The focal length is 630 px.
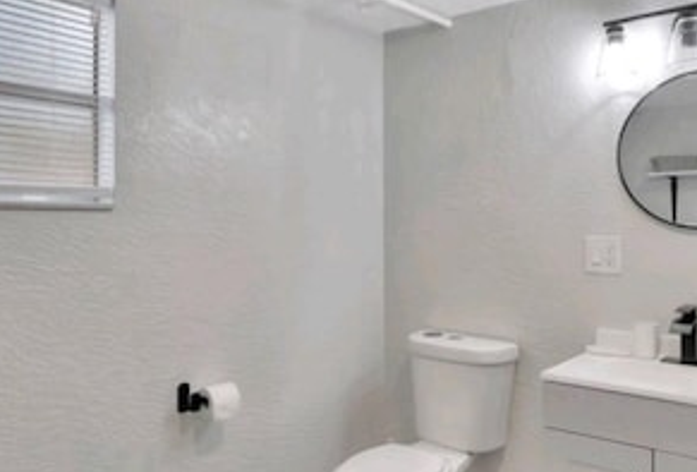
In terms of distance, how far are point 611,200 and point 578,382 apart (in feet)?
2.34

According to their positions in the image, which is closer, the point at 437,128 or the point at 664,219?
the point at 664,219

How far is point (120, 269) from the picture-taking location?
76.1 inches

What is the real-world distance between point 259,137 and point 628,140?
1302 mm

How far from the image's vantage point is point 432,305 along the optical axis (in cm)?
269

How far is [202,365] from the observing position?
2144 millimetres

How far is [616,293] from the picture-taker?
2.20 metres

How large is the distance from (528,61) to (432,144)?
0.52 metres

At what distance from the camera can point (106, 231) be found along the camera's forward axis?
190 centimetres

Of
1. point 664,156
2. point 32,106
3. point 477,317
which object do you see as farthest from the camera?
point 477,317

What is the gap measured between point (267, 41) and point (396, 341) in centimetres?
138

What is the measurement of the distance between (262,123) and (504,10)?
1042 mm

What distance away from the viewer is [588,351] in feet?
7.25

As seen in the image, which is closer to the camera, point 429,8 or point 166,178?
point 166,178

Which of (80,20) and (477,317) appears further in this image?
(477,317)

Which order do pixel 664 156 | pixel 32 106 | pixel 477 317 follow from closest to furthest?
pixel 32 106 < pixel 664 156 < pixel 477 317

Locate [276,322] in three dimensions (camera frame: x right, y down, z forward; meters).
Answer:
(-0.27, 0.32, 2.39)

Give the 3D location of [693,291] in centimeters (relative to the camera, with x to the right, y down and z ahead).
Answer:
(113, 18, 204)

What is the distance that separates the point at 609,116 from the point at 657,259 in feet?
1.72

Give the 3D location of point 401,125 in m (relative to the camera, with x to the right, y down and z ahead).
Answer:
(0.24, -0.49, 2.77)

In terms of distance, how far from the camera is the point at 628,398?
1746mm

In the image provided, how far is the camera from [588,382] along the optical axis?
1817 mm

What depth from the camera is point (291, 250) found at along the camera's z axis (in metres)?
2.45
